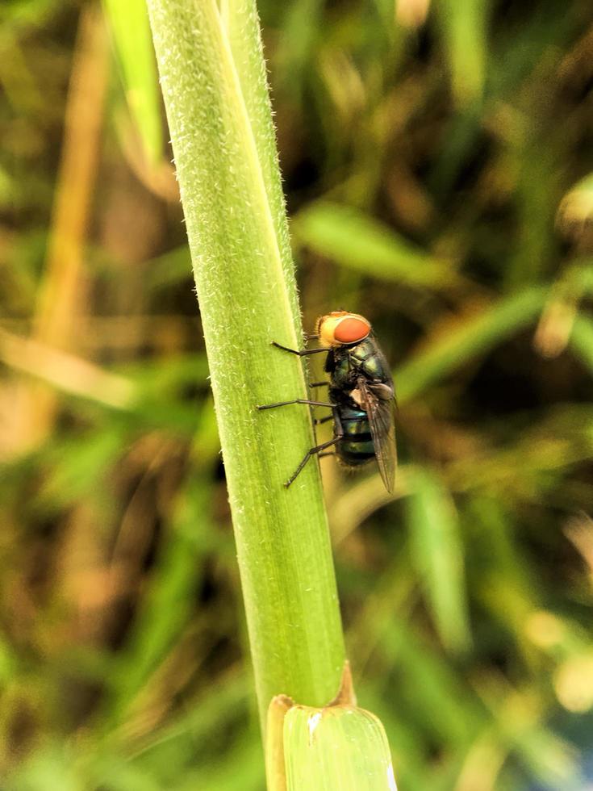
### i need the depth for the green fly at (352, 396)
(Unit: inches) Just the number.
2.2

